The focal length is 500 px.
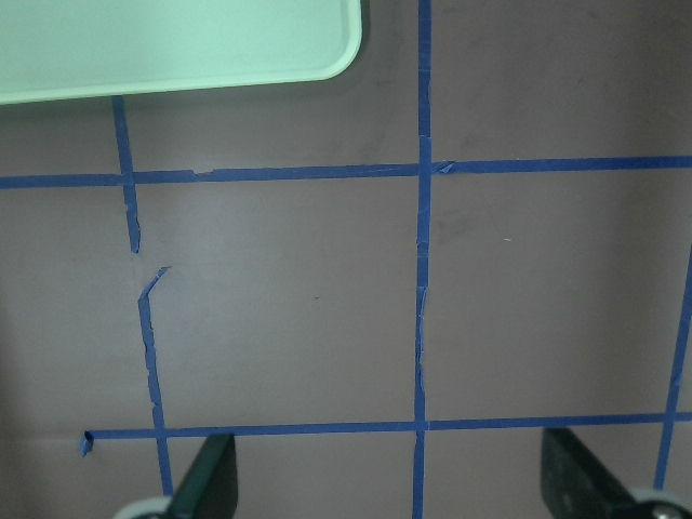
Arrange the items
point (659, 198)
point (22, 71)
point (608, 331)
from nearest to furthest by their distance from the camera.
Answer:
1. point (22, 71)
2. point (659, 198)
3. point (608, 331)

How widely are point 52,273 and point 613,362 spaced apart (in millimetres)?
506

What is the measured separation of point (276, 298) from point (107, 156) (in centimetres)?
18.0

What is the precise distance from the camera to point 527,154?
41.1 centimetres

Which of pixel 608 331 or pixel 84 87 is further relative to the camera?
pixel 608 331

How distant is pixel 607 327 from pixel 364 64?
0.313m

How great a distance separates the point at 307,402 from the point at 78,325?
215 mm

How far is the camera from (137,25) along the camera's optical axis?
379mm

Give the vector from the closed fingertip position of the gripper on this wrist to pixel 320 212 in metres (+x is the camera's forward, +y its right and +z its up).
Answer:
(0.260, -0.035, 0.099)

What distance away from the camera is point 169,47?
0.383 meters

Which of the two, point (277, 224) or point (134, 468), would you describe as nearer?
point (277, 224)

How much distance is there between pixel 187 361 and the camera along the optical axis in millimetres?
453

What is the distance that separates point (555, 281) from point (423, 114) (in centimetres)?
18.6

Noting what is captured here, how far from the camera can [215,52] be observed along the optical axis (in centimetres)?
38.4

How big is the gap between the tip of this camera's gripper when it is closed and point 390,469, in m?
0.359

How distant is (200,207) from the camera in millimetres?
417

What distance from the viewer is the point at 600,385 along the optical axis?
0.468 meters

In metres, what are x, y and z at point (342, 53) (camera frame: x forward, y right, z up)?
(0.383, -0.004, 0.159)

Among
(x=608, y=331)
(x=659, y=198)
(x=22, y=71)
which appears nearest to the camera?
(x=22, y=71)

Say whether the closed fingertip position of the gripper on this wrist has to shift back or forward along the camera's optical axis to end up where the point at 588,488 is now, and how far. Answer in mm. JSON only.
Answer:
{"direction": "back", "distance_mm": 44}

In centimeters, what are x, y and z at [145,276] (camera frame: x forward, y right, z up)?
(43.2, -17.4, -1.3)

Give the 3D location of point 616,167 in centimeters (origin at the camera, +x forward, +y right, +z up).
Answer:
(41.5, 22.3, 7.8)

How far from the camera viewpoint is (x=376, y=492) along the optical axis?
19.44 inches

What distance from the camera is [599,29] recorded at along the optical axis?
387mm

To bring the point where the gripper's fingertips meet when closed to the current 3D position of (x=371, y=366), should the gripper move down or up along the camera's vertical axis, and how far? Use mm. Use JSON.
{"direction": "down", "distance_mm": 38}

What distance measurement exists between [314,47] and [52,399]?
1.277ft

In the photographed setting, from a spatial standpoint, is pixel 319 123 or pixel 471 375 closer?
pixel 319 123
